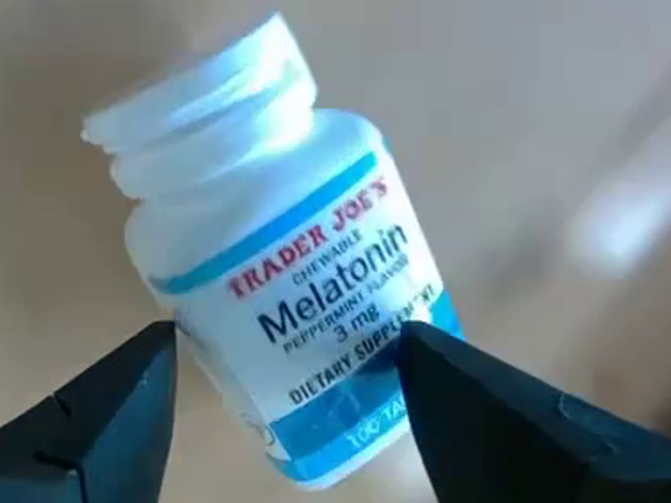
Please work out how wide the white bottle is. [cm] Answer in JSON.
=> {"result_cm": 4.4}
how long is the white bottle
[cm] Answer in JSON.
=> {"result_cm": 7.5}
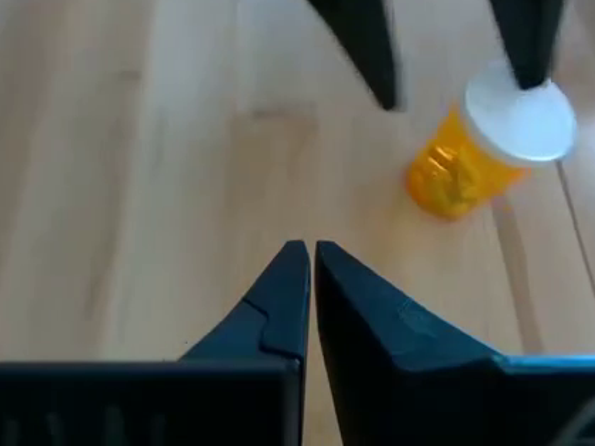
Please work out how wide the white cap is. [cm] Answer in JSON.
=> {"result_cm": 4.2}
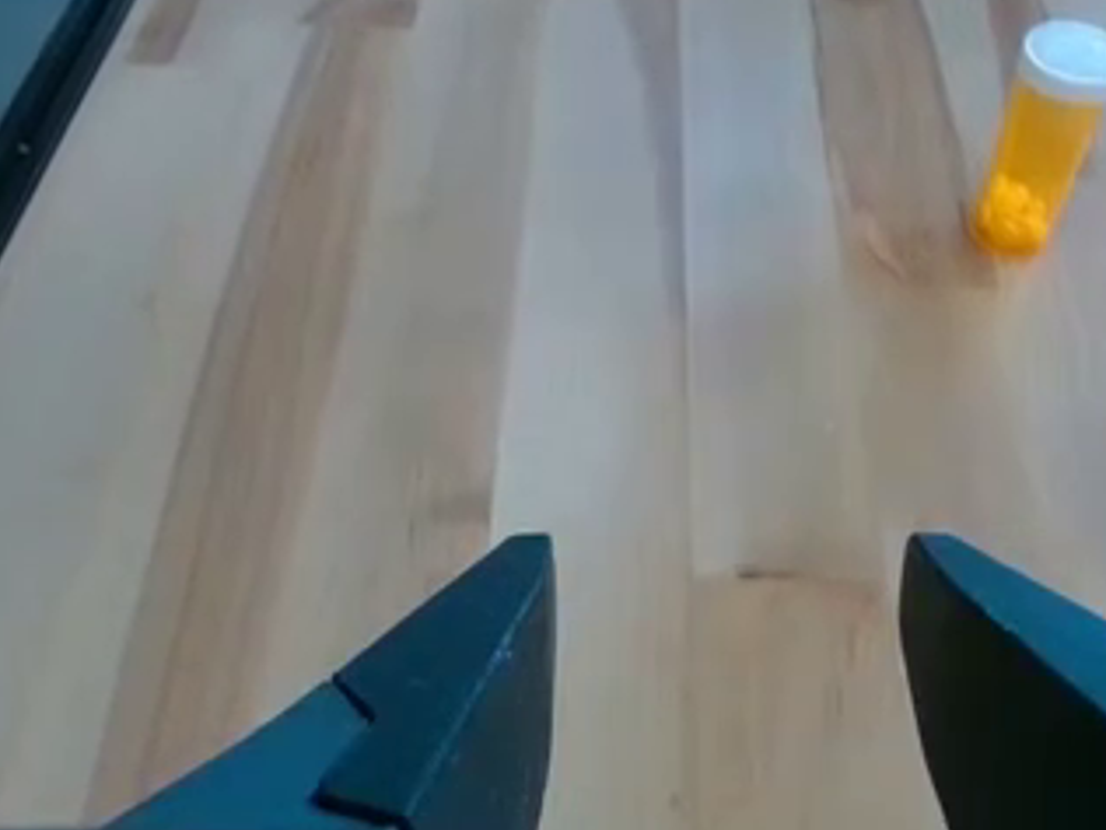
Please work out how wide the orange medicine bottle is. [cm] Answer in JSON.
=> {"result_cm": 2.2}
